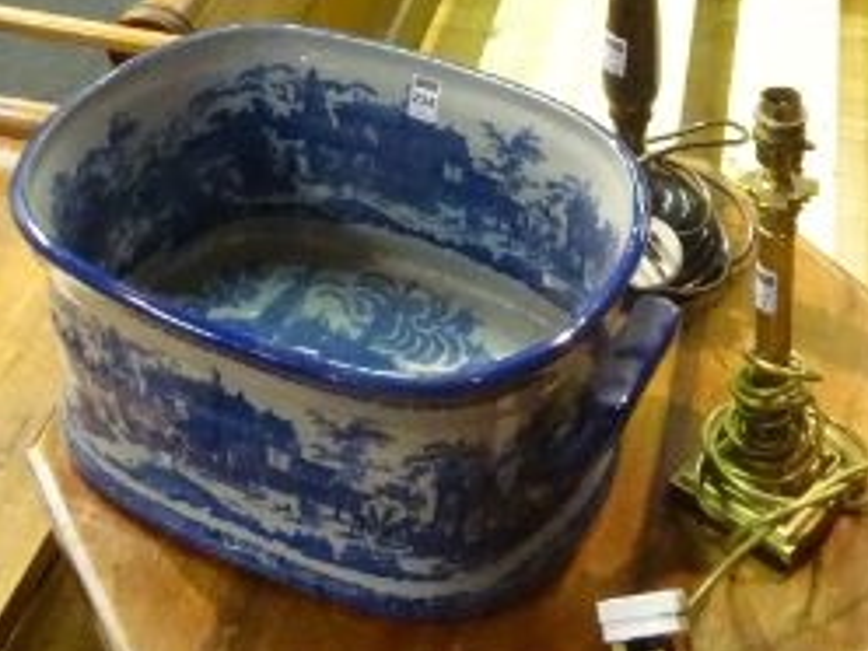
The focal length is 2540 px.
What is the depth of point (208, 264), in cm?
167.4
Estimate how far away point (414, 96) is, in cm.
162.1
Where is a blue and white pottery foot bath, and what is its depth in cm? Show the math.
Location: (341, 313)
Edge pixels: (40, 131), (607, 467)
Apparent size = sqrt((607 - 40)**2 + (467 - 131)**2) = 659 px
Physical size ~ 41.0 cm
Distance from the camera = focal length * physical size / apparent size = 2540 * 41.0 / 659 = 158.0 cm
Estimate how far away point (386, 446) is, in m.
1.462
